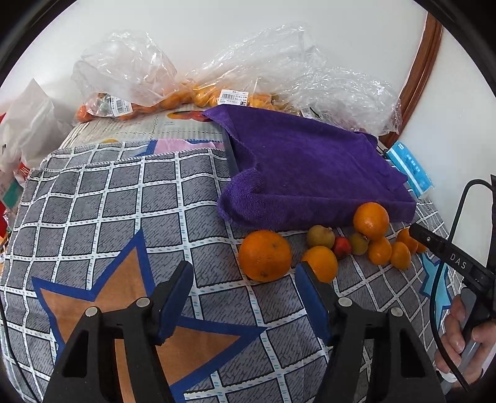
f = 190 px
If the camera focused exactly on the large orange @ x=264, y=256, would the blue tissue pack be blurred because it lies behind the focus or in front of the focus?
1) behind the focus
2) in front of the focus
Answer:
1) behind the focus
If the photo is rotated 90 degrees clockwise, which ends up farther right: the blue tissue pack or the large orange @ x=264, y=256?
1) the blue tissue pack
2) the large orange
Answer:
1) the blue tissue pack
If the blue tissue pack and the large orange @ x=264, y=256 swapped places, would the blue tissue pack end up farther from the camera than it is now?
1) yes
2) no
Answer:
2) no
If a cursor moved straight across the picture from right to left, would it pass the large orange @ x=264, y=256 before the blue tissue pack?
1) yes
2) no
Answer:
2) no
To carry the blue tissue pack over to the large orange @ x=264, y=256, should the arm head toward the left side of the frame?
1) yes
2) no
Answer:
1) yes
